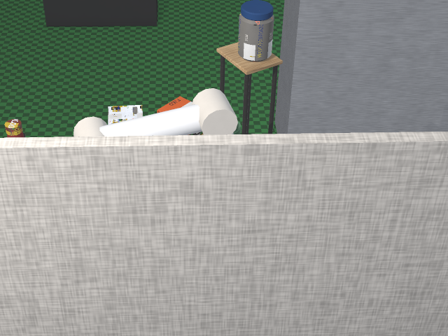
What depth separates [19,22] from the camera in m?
3.624

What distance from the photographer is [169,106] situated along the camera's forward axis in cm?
145.9

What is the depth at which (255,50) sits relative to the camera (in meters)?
1.336

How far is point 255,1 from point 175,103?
27.3cm

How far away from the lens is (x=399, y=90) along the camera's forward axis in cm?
253.4

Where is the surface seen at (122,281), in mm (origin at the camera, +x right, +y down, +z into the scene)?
(-136, 151, 960)

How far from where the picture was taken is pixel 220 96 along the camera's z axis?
1.223m

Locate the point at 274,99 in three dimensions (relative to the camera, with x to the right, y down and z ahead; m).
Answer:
(0.099, -0.135, 1.420)

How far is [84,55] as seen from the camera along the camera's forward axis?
11.083 ft

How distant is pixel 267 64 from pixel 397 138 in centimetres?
54.4

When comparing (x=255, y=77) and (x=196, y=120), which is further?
(x=255, y=77)

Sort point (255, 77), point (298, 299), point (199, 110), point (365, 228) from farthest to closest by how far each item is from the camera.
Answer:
1. point (255, 77)
2. point (199, 110)
3. point (298, 299)
4. point (365, 228)

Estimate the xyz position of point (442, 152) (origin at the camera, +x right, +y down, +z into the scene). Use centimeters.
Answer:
(26.0, -1.9, 85.3)

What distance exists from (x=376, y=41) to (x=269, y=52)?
45.50 inches

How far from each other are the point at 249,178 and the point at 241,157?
0.033 metres

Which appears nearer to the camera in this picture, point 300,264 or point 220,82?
point 300,264

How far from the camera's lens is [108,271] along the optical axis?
0.947 m

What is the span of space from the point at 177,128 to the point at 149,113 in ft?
5.953

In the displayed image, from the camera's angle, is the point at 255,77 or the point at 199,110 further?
the point at 255,77

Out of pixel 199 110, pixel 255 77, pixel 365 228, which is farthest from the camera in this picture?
pixel 255 77

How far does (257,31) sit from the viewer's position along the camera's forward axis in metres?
1.312

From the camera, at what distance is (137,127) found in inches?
48.36

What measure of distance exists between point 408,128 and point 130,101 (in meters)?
1.174
